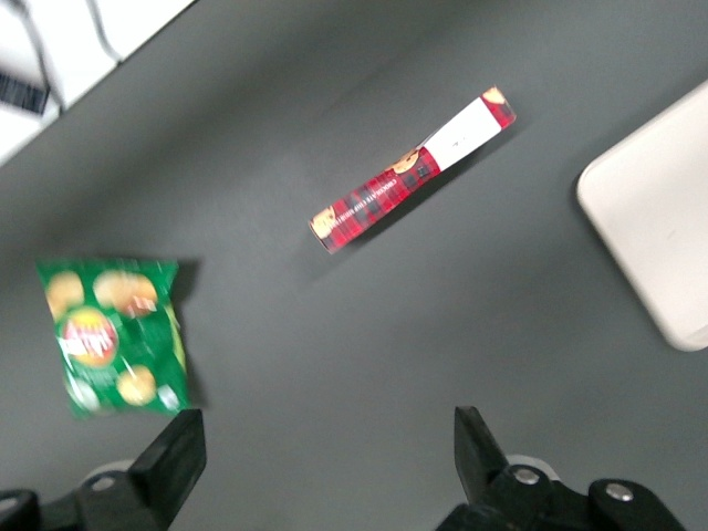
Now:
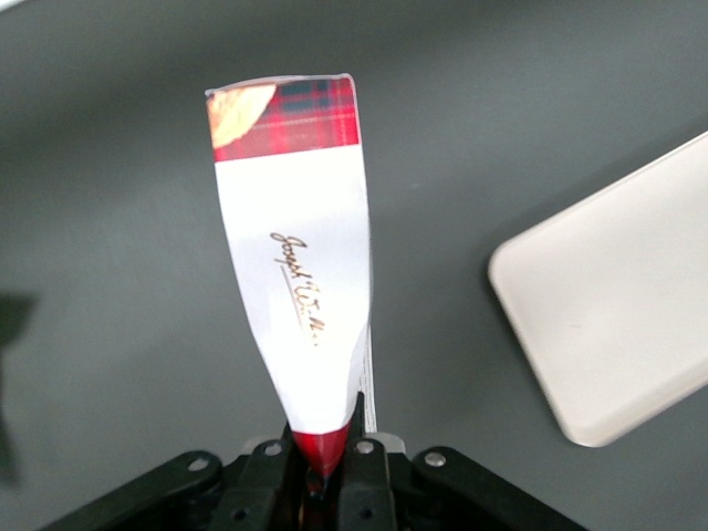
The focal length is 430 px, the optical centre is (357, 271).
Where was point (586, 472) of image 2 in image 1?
[690, 374]
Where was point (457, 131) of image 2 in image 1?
[538, 67]
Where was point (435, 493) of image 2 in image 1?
on the gripper
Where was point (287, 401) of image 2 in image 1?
moved
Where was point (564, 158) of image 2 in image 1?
[648, 77]
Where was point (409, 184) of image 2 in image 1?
hidden
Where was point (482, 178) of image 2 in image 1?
[566, 108]
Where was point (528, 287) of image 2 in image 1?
[617, 203]
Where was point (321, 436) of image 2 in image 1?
moved
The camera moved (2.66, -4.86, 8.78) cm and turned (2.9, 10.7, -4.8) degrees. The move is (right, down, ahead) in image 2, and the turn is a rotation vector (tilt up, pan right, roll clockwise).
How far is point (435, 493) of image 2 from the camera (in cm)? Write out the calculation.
Same point in image 1: it moves with the camera, so can't triangulate
Depth ~ 10.1 cm
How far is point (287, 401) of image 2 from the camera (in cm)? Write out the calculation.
Same point in image 1: it moved, so can't triangulate
Depth ~ 12.3 cm
